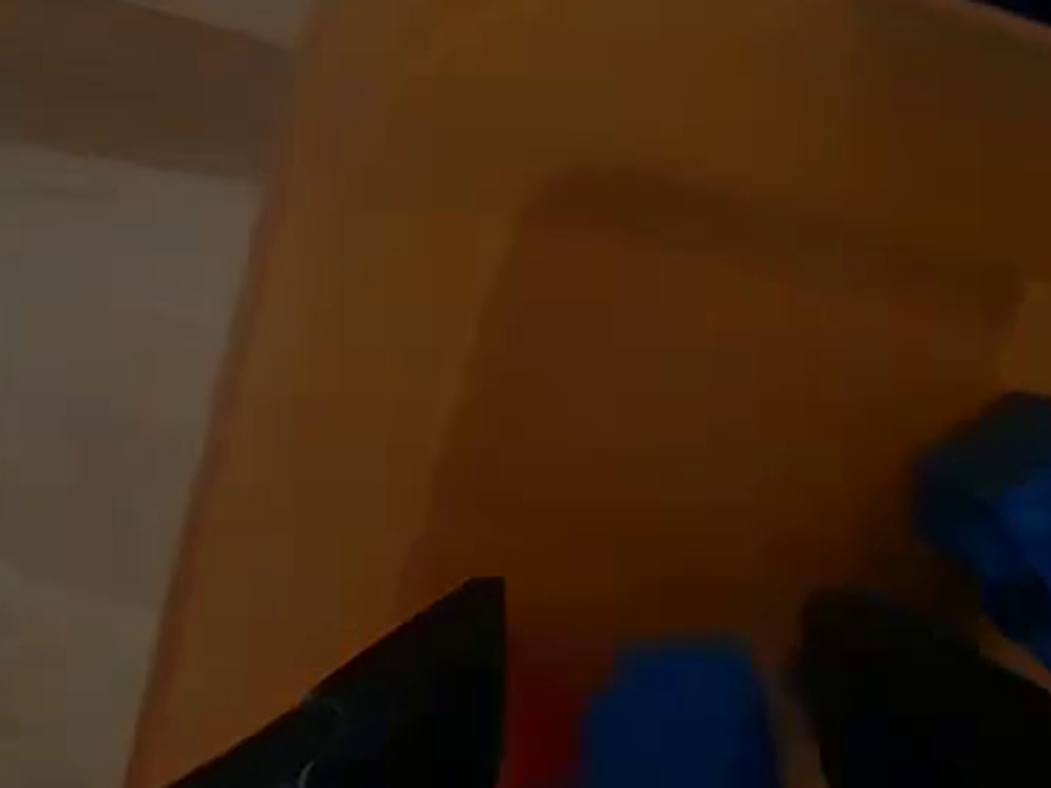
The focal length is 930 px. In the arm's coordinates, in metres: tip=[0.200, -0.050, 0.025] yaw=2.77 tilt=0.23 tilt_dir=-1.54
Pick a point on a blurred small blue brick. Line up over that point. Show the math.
Blurred small blue brick: at (675, 766)
Where the gripper would land: (665, 536)
Offset right in the image ≈ 0.001 m
Offset up in the image ≈ -0.017 m
Image right, in the arm's axes = (cos(yaw), sin(yaw)) = (cos(2.77), sin(2.77)) = (-0.932, 0.363)
Image up, in the arm's axes = (-sin(yaw), cos(yaw)) = (-0.363, -0.932)
Move = offset right × image right + offset up × image up = 0.001 × (-0.932, 0.363) + (-0.017) × (-0.363, -0.932) = (0.005, 0.016) m
New position = tip + move = (0.200, -0.050) + (0.005, 0.016) = (0.205, -0.034) m
Length of the move = √(0.005² + 0.016²) = 0.017 m
Already lined up (within 0.02 m)? 0.017 < 0.02, so yes
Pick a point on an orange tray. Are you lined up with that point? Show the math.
Orange tray: at (395, 109)
Where the gripper would land: (665, 536)
Offset right in the image ≈ -0.043 m
Offset up in the image ≈ 0.065 m
Image right, in the arm's axes = (cos(yaw), sin(yaw)) = (cos(2.77), sin(2.77)) = (-0.932, 0.363)
Image up, in the arm's axes = (-sin(yaw), cos(yaw)) = (-0.363, -0.932)
Move = offset right × image right + offset up × image up = -0.043 × (-0.932, 0.363) + 0.065 × (-0.363, -0.932) = (0.016, -0.076) m
New position = tip + move = (0.200, -0.050) + (0.016, -0.076) = (0.216, -0.126) m
Length of the move = √(0.016² + (-0.076)²) = 0.078 m
Lined up (within 0.02 m)? 0.078 ≥ 0.02, so no
